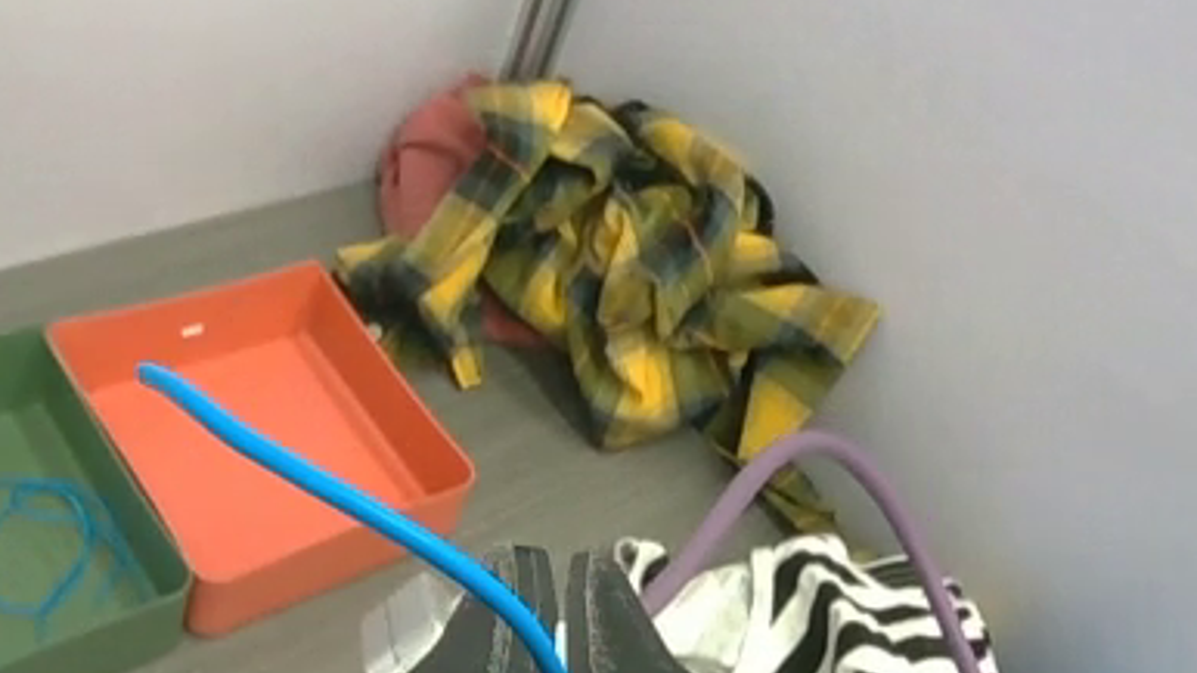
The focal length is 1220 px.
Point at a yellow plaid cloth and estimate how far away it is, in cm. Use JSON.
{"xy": [618, 227], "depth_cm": 80.0}
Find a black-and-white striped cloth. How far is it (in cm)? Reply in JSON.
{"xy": [817, 646], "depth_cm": 70.7}
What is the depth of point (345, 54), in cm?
86.8
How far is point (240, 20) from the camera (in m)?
0.785
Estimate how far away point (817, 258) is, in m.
0.857
